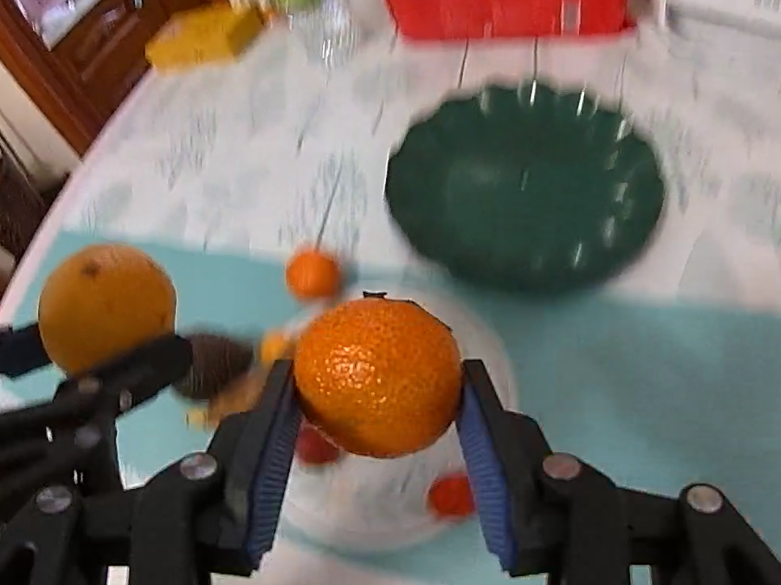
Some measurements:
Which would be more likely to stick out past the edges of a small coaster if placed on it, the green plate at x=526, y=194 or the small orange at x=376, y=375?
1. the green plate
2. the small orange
1. the green plate

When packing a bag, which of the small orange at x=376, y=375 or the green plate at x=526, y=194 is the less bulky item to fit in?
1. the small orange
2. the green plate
1. the small orange

